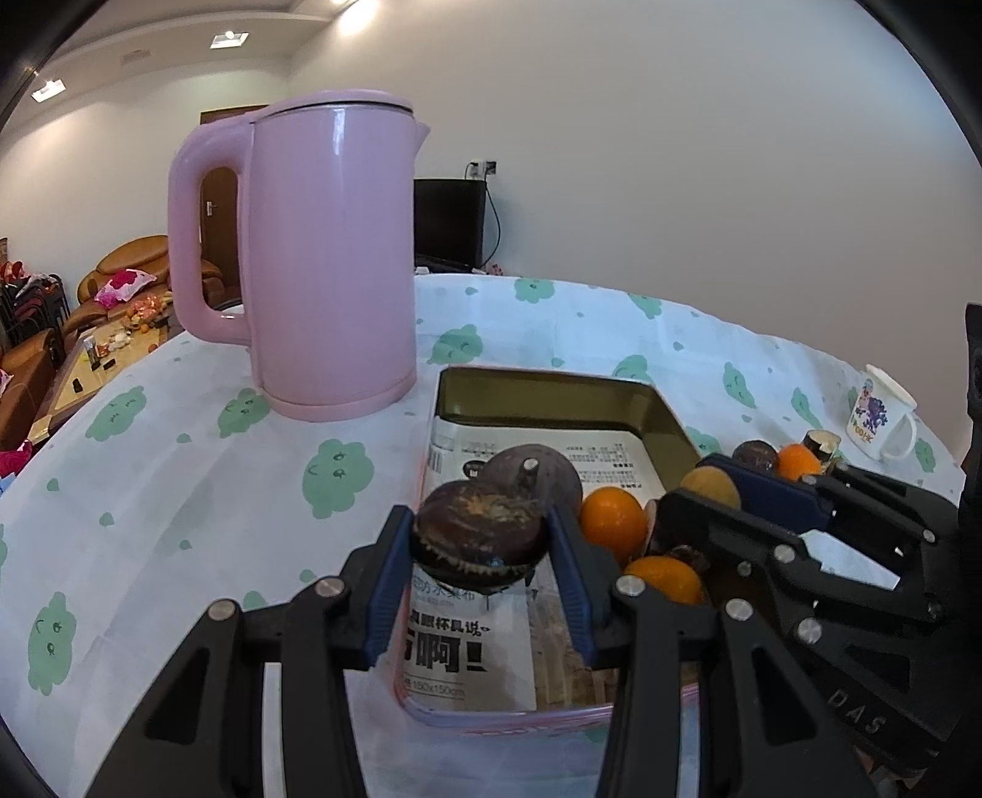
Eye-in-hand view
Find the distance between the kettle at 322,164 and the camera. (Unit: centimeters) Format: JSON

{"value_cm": 17.2}

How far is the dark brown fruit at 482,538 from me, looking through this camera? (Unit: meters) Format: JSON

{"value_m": 0.103}

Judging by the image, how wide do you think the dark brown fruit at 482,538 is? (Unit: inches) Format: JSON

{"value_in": 1.6}

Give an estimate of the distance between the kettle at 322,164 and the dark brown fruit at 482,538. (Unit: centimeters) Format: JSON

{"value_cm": 22.1}

